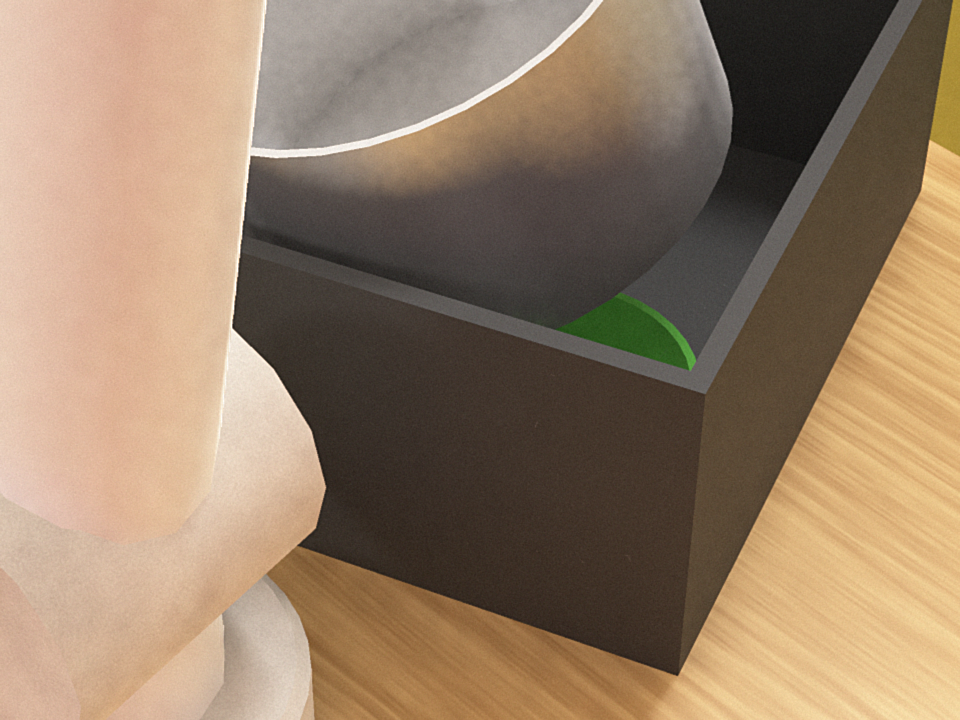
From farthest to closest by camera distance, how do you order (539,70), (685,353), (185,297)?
1. (685,353)
2. (539,70)
3. (185,297)

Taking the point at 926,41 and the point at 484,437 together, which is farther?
the point at 926,41

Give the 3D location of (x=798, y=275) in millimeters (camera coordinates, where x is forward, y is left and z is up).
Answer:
(740, -97, 26)

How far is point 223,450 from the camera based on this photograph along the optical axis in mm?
638

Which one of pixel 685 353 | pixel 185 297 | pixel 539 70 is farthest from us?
pixel 685 353

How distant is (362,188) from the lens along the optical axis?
2.292 feet

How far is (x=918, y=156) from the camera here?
890 mm

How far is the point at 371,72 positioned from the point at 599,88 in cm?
17.3

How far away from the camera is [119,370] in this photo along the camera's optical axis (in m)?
0.563

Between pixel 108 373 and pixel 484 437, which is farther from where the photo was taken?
pixel 484 437

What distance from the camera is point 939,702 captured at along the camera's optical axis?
73.9 cm

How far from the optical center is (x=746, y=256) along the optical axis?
2.910 feet

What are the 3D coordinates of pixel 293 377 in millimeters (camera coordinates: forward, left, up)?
(732, 56, -5)

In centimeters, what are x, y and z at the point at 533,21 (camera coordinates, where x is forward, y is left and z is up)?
(84.3, -1.9, 11.7)

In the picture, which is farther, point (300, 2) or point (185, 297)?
point (300, 2)

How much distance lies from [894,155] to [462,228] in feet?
0.655

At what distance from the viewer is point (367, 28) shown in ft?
2.793

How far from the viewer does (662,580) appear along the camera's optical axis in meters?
0.721

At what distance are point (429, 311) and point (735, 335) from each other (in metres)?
0.087

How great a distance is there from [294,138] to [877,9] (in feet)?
0.700

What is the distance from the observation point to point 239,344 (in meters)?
0.651

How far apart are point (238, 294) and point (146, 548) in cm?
12.1

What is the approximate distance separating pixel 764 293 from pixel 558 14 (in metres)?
0.181
